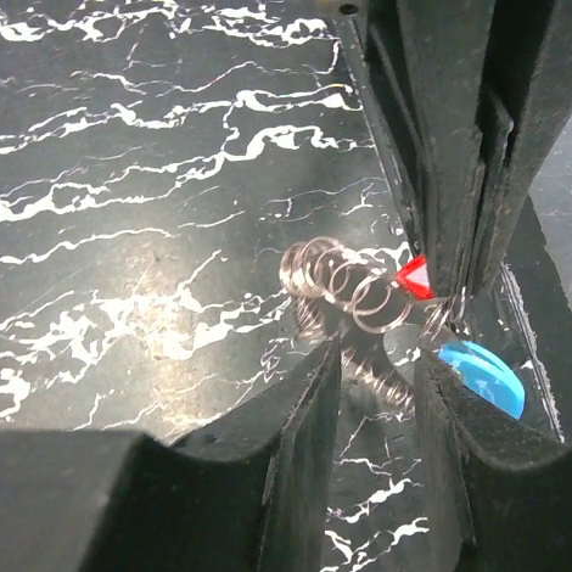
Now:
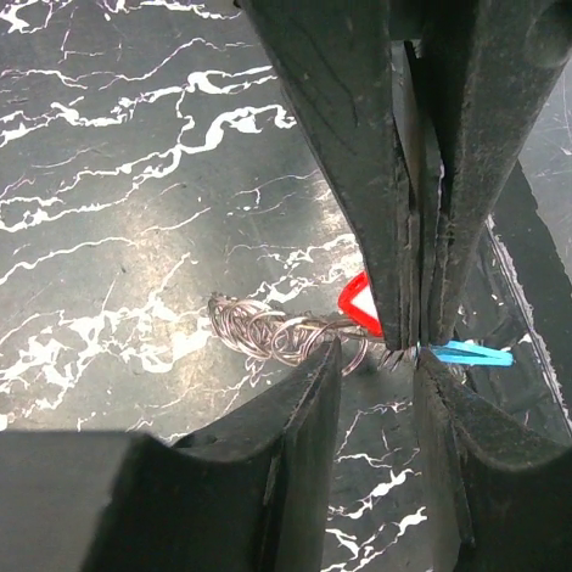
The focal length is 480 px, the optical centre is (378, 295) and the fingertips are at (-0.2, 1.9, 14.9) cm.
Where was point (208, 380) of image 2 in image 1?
[225, 371]
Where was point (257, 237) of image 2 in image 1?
[284, 243]
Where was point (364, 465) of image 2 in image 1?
[364, 470]
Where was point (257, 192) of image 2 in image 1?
[289, 202]
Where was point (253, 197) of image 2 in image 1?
[285, 206]
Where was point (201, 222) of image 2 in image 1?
[235, 223]
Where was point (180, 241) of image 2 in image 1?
[213, 239]
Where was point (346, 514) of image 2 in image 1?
[343, 517]
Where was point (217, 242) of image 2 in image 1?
[247, 243]
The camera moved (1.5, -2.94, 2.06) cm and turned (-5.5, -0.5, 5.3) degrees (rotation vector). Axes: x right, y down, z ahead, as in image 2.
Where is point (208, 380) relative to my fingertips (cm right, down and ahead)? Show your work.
Same point in image 1: (225, 371)
Lens distortion: small
With the camera's turn undone = (225, 371) rotated by (5.5, 0.5, -5.3) degrees = (237, 338)
Shift in y = 338 - 380 = -42 px
Pixels from centre = 338 - 295 = 43 px
Depth = (focal length * move down - pixels from centre * move ahead) / shift = (480 * (-2.94) - 43 * 2.06) / (-42) = (-1411.2 - 88.58) / (-42) = -1499.78 / (-42) = 35.7 cm
Right of the camera = (x - centre x) * depth / focal length = (208 - 378) * 35.7 / 480 = -12.6 cm
Down from the camera = (y - centre y) * depth / focal length = (380 - 295) * 35.7 / 480 = 6.3 cm
From the fingertips = (right, down, depth) - fingertips = (-12.6, 6.3, 35.7) - (-0.2, 1.9, 14.9) = (-12.4, 4.4, 20.8) cm
Between the fingers? no
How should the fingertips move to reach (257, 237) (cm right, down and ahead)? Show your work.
Same point in image 1: (284, 243)
Lens distortion: small
With the camera's turn undone = (284, 243) rotated by (5.5, 0.5, -5.3) degrees = (280, 205)
Shift in y = 205 - 237 = -32 px
Pixels from centre = 205 - 295 = -90 px
Depth = (focal length * move down - pixels from centre * move ahead) / shift = (480 * (-2.94) - (-90) * 2.06) / (-32) = (-1411.2 - (-185.4)) / (-32) = -1225.8 / (-32) = 38.3 cm
Right of the camera = (x - centre x) * depth / focal length = (257 - 378) * 38.3 / 480 = -9.7 cm
Down from the camera = (y - centre y) * depth / focal length = (237 - 295) * 38.3 / 480 = -4.6 cm
From the fingertips = (right, down, depth) - fingertips = (-9.7, -4.6, 38.3) - (-0.2, 1.9, 14.9) = (-9.5, -6.5, 23.4) cm
Between the fingers? no
